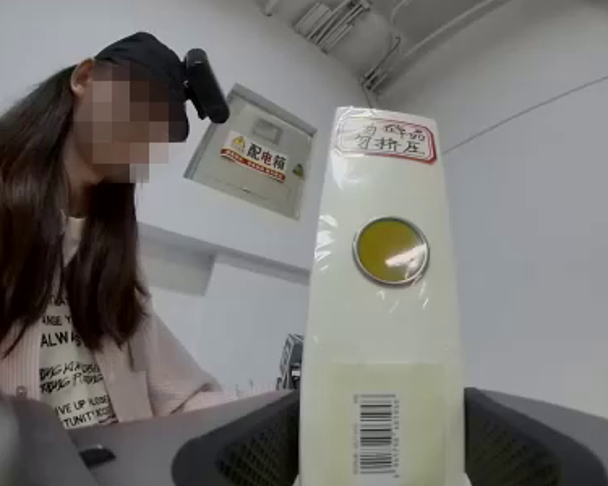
Question: Ranking the point at x=607, y=345 and the point at x=582, y=225 by distance from the camera, which comes out farther?
Answer: point at x=582, y=225

Question: The point at x=459, y=188 — depth in millimetres? Leave out the unit.
Answer: 901

Question: Estimate the distance between the camera and the point at x=467, y=73. Answer in millimetres. Leave out the unit.
Answer: 985

Question: Report the depth value at the point at x=313, y=107. Answer in millimetres. Leave out the unit.
Answer: 1267

Question: Work out how far the point at x=297, y=193 is from the camera's viewpoint. Answer in millimetres. Leave out the unit.
Answer: 1104

Question: So how far away from us is the point at x=472, y=42 in this picture in millimetres? Leave out the unit.
Answer: 989

Question: Straight-line distance, the point at x=297, y=193 to the point at x=467, y=73 in millimetres? Leave out the unit.
Answer: 1122

